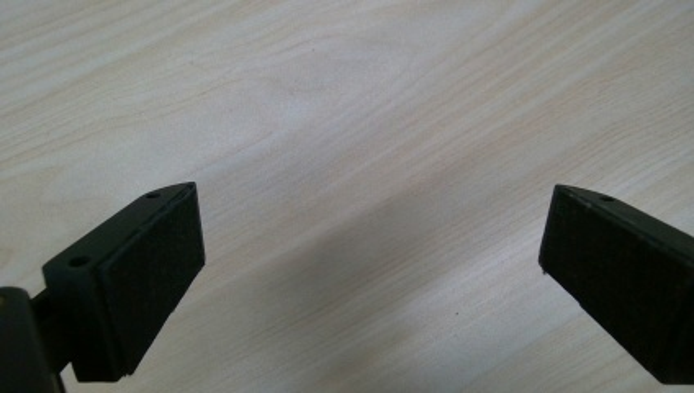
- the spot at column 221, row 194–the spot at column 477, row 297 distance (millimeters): 111
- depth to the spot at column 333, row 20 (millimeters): 155
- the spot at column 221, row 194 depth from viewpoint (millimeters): 145
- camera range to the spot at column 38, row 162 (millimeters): 145
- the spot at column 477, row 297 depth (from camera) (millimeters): 141
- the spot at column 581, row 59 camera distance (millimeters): 156
